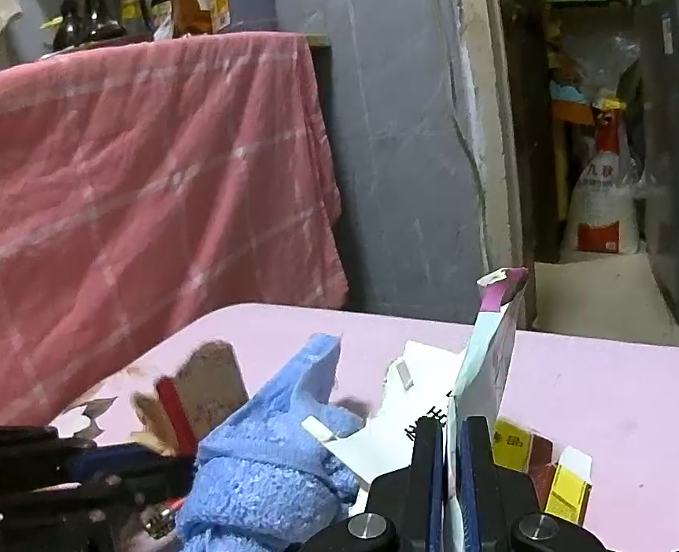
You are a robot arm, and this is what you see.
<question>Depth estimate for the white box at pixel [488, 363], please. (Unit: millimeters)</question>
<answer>about 131 millimetres</answer>
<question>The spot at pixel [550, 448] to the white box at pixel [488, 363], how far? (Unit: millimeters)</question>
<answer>about 95 millimetres</answer>
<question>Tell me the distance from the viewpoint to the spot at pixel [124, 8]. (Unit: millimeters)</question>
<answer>about 724 millimetres</answer>
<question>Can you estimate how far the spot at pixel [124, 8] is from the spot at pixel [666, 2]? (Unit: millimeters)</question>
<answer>about 1079 millimetres</answer>
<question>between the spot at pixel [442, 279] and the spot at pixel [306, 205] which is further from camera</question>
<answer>the spot at pixel [442, 279]</answer>
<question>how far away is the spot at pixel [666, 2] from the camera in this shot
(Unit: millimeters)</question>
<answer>about 741 millimetres</answer>
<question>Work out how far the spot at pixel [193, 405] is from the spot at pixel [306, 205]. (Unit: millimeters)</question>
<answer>about 471 millimetres</answer>
